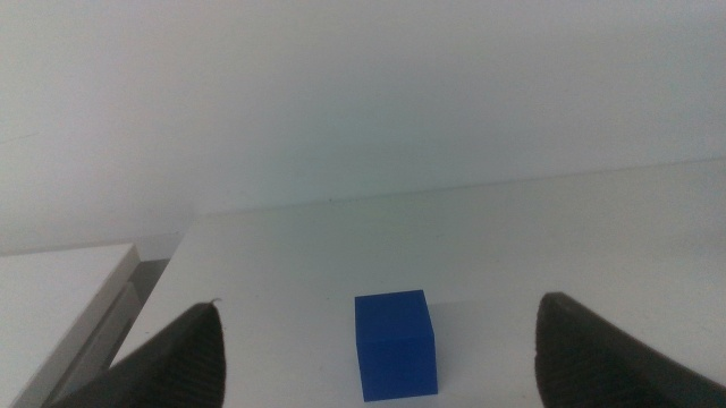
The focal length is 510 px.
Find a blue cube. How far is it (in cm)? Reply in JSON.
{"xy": [394, 330], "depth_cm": 32.5}
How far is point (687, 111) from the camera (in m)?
0.614
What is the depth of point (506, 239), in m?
0.519
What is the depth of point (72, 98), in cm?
58.8
